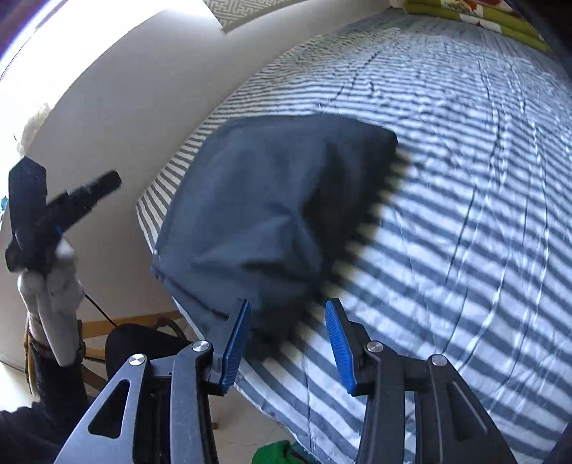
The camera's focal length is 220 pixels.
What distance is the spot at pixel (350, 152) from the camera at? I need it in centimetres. 18.2
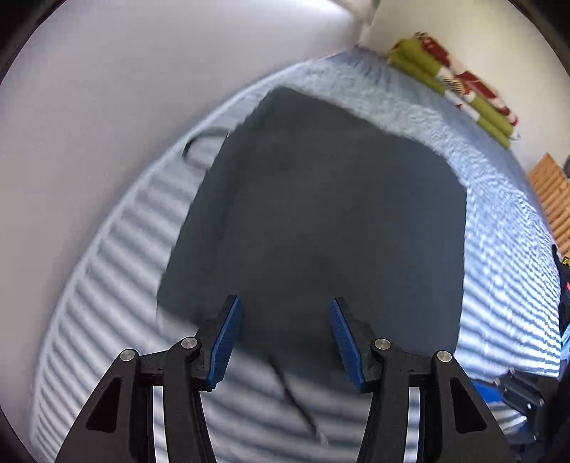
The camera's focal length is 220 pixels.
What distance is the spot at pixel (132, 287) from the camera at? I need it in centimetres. 12.5
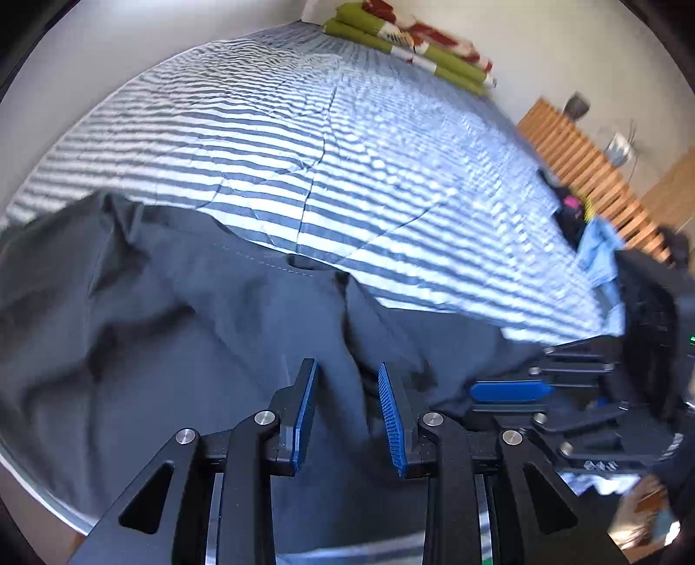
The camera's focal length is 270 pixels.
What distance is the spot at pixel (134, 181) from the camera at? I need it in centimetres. 18.8
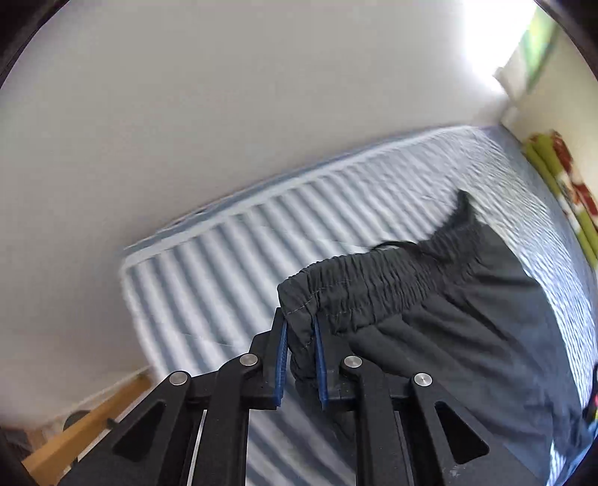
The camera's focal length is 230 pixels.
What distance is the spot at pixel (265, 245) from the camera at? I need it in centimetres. 21.5
